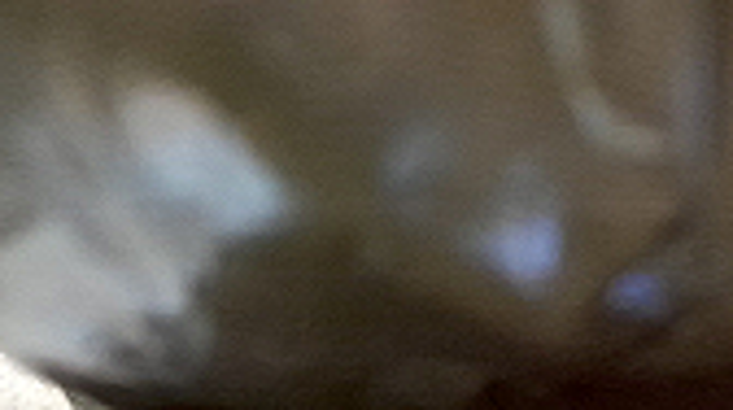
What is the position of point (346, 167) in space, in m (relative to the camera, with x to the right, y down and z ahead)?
(-0.003, -0.007, 0.071)

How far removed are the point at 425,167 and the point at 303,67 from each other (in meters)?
0.034

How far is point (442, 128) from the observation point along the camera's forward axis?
0.063 meters

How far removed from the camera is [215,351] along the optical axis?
88 millimetres

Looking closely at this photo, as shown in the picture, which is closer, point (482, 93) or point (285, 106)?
point (482, 93)

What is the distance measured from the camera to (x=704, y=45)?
6.3 cm

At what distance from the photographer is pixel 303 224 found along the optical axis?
0.217 ft

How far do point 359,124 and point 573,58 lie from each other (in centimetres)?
3.7

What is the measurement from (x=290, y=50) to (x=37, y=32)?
0.052 metres

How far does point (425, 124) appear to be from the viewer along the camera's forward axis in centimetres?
6.6

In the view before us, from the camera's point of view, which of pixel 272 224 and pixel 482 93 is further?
pixel 272 224

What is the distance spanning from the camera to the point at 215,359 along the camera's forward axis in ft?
0.292

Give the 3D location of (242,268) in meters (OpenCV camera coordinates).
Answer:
(-0.020, 0.010, 0.064)

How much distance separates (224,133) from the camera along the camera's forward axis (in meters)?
0.079

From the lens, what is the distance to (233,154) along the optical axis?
0.253ft

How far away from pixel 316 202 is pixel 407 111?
0.022 metres
